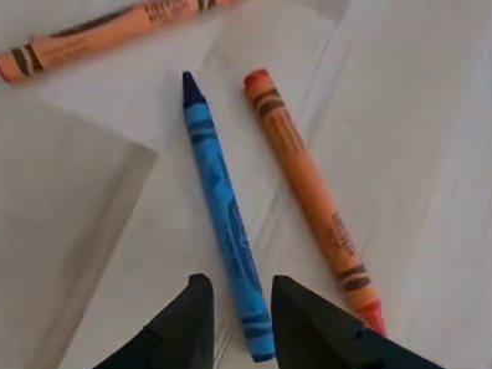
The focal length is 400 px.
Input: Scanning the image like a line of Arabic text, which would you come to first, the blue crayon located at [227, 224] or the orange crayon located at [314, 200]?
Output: The orange crayon
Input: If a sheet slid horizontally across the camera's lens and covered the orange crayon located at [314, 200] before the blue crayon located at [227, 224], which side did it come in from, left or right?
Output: Right
